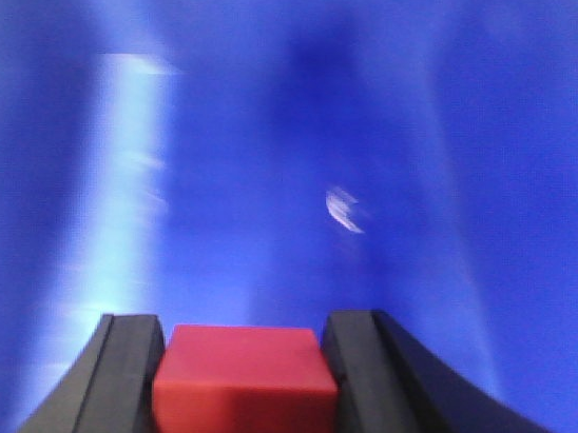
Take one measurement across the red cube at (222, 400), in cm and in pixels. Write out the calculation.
Real span ≈ 3.1 cm
Edge pixels: (153, 400), (335, 400)
Apparent span = 335 − 153 = 182 px
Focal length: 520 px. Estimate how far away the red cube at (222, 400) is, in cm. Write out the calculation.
Depth = focal length × real span ÷ apparent span = 520 × 3.1 ÷ 182 = 8.9 cm
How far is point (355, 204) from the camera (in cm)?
38.6
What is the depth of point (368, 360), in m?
0.09
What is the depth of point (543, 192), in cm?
29.0
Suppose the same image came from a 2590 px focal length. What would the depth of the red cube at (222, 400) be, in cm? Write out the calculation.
Depth = focal length × real span ÷ apparent span = 2590 × 3.1 ÷ 182 = 44.1 cm
